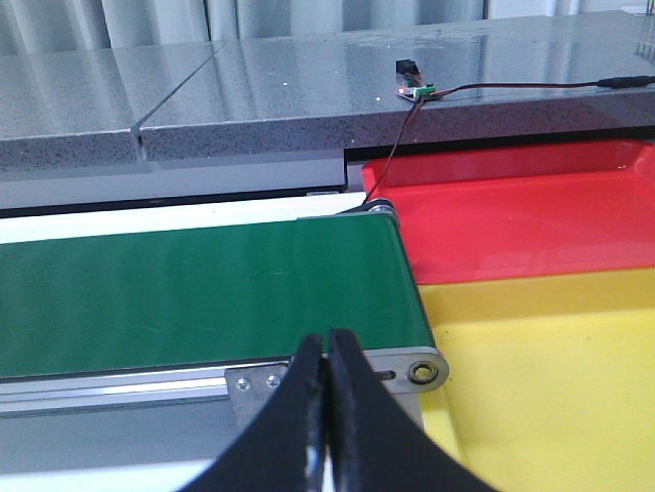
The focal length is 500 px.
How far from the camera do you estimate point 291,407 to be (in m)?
0.08

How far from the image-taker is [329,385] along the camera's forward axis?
9.0 centimetres

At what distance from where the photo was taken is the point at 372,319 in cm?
28.3

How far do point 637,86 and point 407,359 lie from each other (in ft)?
1.51

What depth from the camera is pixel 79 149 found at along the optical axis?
549 millimetres

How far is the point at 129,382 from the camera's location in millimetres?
264

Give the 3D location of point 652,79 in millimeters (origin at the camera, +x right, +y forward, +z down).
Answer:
(348, 539, -164)

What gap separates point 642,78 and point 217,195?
19.09 inches

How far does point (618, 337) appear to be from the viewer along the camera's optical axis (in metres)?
0.35

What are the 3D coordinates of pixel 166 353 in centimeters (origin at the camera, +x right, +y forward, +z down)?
(-8.5, 27.1, 6.4)

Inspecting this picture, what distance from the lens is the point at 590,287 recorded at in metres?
0.36

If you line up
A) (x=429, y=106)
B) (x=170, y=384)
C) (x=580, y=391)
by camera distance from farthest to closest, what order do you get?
1. (x=429, y=106)
2. (x=580, y=391)
3. (x=170, y=384)

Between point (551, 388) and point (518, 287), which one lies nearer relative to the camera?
point (551, 388)

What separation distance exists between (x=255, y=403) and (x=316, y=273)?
9.2cm

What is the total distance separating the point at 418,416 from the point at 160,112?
18.43 inches

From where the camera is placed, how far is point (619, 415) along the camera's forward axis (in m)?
0.29

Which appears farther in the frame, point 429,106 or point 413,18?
point 413,18

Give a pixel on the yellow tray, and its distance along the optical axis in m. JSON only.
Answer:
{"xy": [542, 369], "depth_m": 0.328}
